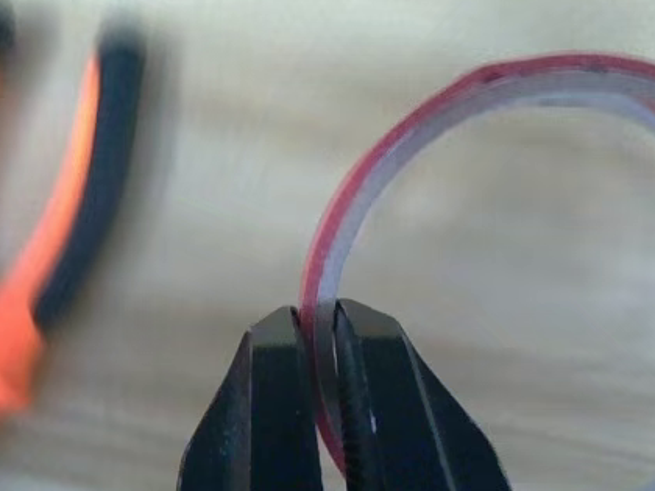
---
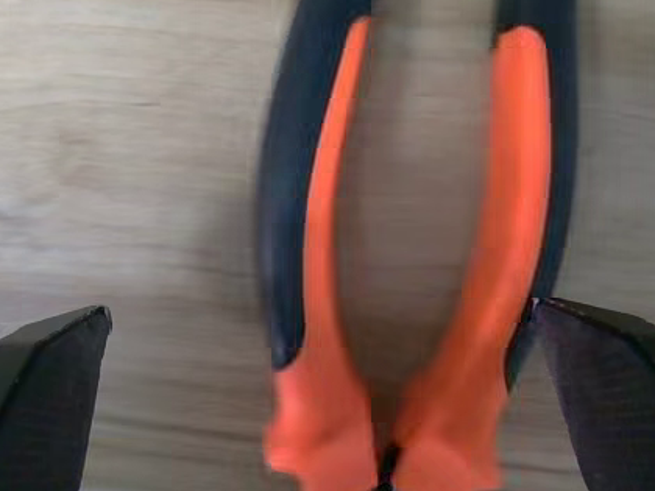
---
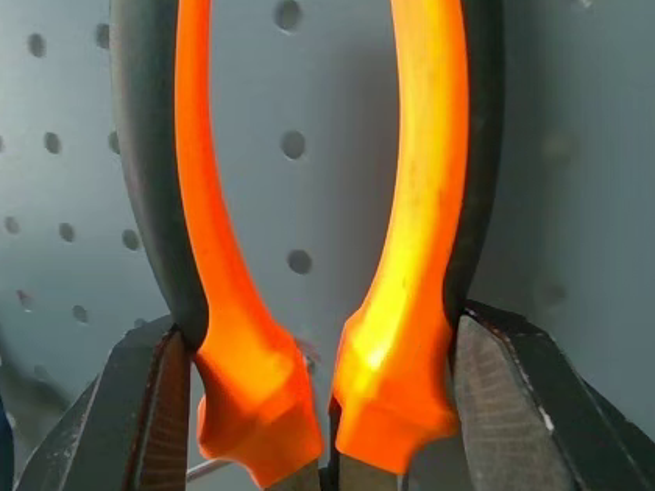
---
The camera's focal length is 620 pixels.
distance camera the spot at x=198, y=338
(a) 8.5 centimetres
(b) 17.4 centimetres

(a)

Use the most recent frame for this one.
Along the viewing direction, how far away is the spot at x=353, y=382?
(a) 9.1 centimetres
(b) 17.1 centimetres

(a)

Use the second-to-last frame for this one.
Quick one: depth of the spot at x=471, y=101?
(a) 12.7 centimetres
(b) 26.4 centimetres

(a)

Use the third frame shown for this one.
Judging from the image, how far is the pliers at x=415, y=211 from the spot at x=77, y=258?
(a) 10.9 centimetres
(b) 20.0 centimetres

(a)

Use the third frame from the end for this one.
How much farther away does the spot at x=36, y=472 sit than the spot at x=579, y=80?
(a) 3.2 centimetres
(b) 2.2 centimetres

(b)

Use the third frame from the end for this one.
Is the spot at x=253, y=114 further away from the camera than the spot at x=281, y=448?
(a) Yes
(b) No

(a)

